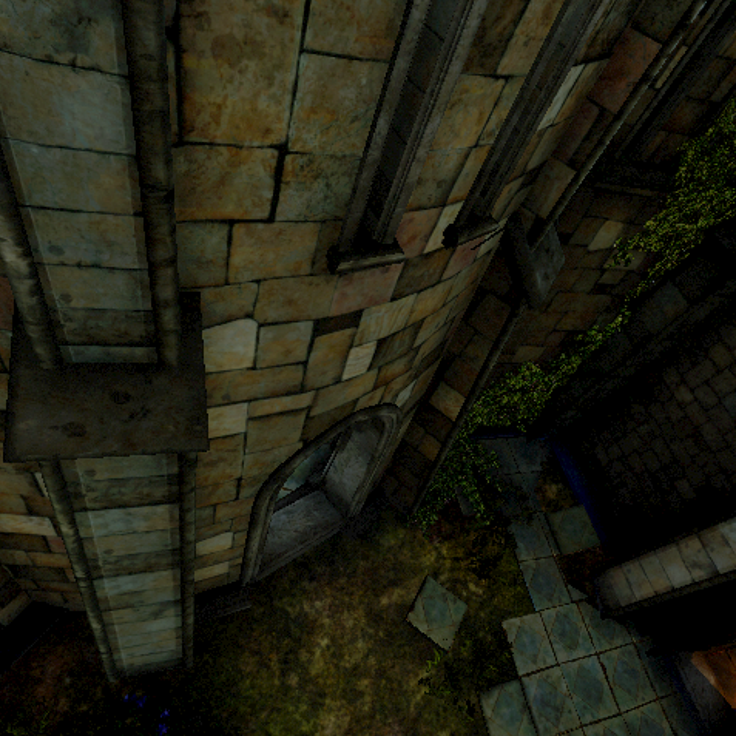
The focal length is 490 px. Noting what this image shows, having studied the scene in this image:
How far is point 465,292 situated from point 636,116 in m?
3.11

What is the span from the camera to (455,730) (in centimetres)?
737

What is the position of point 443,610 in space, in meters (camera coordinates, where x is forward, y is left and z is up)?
(8.02, -1.22, -3.84)

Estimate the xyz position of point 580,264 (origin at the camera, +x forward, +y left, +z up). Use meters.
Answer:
(7.38, -3.26, 1.59)

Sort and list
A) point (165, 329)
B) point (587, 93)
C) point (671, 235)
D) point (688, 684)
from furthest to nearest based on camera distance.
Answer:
point (688, 684)
point (671, 235)
point (587, 93)
point (165, 329)

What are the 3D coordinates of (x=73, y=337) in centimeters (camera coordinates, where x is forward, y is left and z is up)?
(261, 153, 17)

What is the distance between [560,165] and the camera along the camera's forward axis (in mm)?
4112

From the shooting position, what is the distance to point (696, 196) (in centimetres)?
657

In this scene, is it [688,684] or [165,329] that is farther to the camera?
[688,684]

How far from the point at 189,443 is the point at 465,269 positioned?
2.79 m

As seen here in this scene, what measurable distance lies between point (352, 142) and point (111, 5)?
3.99 ft

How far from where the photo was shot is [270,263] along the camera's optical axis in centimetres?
296

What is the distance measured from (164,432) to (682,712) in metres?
9.71

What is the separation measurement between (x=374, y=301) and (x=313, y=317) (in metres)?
0.51

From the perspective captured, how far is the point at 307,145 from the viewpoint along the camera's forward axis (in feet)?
7.85

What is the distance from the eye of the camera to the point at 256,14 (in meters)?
1.86

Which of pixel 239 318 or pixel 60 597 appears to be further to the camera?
pixel 60 597

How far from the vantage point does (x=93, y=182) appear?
6.32 feet

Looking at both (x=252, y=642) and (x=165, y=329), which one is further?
(x=252, y=642)

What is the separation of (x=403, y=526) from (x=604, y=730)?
4203mm

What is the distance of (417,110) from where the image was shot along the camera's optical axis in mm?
2498

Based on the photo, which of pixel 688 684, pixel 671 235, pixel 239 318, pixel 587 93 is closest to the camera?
pixel 239 318

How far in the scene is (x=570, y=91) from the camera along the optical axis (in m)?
3.32
